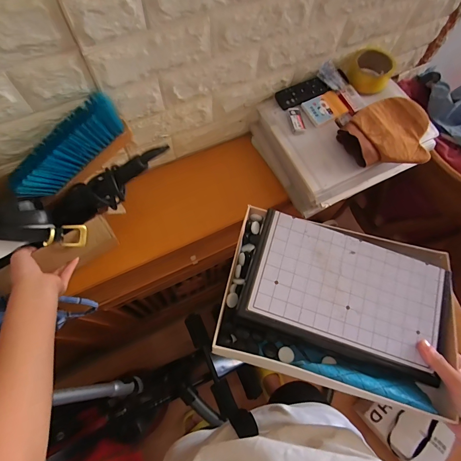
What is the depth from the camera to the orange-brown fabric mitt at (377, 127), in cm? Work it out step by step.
Edges: (337, 130), (427, 130)
Actual size across the view ≈ 18.8 cm
Apparent size = 427 - 337 = 90 px
Focal length ≈ 300 px
Depth = focal length × actual size / apparent size = 300 × 18.8 / 90 = 62.7 cm
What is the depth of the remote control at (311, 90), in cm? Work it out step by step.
Edges: (277, 103), (344, 75)
Actual size across the view ≈ 16.3 cm
Apparent size = √((344 - 277)² + (103 - 75)²) = 73 px
Depth = focal length × actual size / apparent size = 300 × 16.3 / 73 = 67.0 cm
